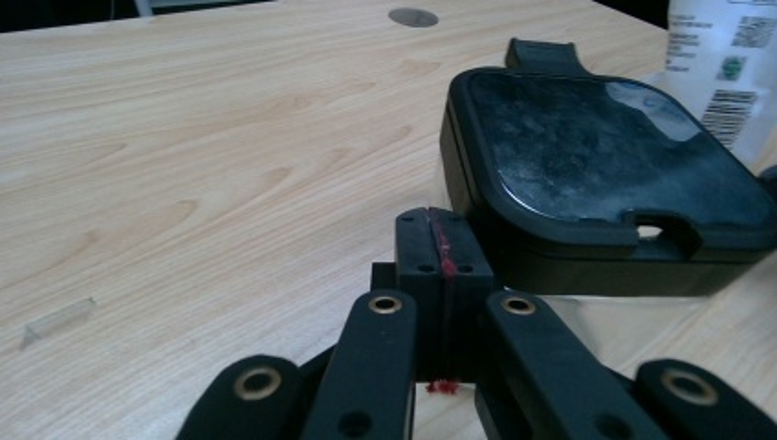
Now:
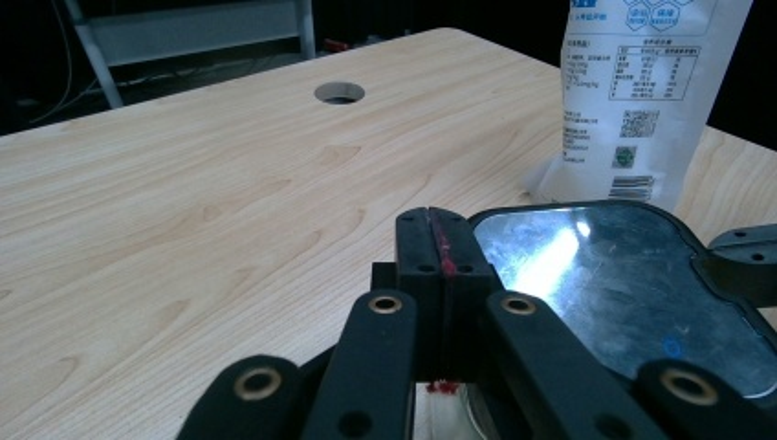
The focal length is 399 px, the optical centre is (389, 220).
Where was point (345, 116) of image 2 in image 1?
[421, 37]
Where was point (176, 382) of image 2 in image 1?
[288, 230]
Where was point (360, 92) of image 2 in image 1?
[432, 20]
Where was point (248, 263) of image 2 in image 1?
[343, 145]
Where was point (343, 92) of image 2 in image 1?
[417, 17]
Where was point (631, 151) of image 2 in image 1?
[739, 62]
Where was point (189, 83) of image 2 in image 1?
hidden
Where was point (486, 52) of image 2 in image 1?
out of view
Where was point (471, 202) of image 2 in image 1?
hidden
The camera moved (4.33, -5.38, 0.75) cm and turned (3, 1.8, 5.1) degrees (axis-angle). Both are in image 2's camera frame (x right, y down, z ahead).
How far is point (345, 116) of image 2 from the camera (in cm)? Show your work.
In image 1: (421, 37)
Lens distortion: small
Corrected for the turn = (421, 37) rotated by (-3, -1.8, -5.1) degrees = (393, 60)
Parallax in y = 60 - 116 = -56 px
Pixels from centre = 60 - 220 = -160 px
Depth = (focal length * move down - pixels from centre * move ahead) / parallax = (399 * (-5.38) - (-160) * 0.75) / (-56) = (-2146.62 - (-120)) / (-56) = -2026.62 / (-56) = 36.2 cm
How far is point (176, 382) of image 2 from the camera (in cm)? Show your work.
In image 1: (288, 230)
Lens distortion: small
Corrected for the turn = (288, 230) rotated by (-3, -1.8, -5.1) degrees = (276, 261)
Parallax in y = 261 - 382 = -121 px
Pixels from centre = 261 - 220 = 41 px
Depth = (focal length * move down - pixels from centre * move ahead) / parallax = (399 * (-5.38) - 41 * 0.75) / (-121) = (-2146.62 - 30.75) / (-121) = -2177.37 / (-121) = 18.0 cm
